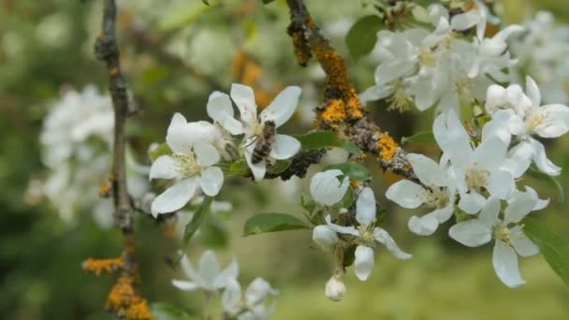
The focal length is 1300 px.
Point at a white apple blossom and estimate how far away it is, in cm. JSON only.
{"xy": [503, 233], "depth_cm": 38.9}
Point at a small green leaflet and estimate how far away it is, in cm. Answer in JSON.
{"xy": [272, 224], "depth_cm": 39.7}
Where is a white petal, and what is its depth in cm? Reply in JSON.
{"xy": [506, 265], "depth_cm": 39.6}
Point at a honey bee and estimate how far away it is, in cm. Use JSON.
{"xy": [264, 142], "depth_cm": 38.6}
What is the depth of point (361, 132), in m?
0.409
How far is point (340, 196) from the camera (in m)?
0.385
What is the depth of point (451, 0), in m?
0.459
